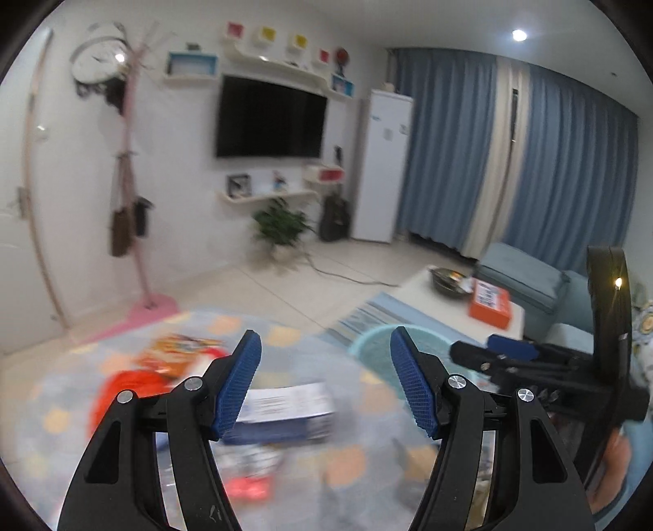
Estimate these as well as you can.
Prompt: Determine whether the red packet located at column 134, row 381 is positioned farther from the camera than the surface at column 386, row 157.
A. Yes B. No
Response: B

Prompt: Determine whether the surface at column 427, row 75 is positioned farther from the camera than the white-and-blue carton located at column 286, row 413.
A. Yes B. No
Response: A

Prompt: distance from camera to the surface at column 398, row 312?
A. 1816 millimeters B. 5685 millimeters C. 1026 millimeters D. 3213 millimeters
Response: C

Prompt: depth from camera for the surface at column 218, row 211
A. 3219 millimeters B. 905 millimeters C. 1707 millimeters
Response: C

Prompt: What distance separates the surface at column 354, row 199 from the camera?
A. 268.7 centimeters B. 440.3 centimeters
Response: A

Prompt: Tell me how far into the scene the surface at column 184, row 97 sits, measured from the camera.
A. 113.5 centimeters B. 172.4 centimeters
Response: A

